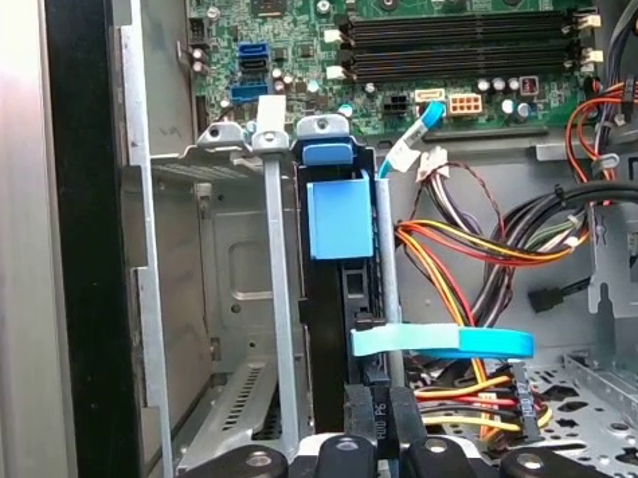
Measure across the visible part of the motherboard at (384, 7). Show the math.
Actual size ≈ 24.2 cm
Endpoints: (188, 7), (588, 7)
Apparent size = 588 − 188 = 400 px
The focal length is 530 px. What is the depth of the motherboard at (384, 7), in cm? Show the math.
Distance from the camera = focal length × actual size ÷ apparent size = 530 × 24.2 ÷ 400 = 32.1 cm
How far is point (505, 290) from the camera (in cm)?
27.4
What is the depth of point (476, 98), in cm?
31.3
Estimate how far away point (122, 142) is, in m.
0.166
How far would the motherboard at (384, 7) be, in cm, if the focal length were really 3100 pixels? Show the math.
Distance from the camera = focal length × actual size ÷ apparent size = 3100 × 24.2 ÷ 400 = 187.6 cm
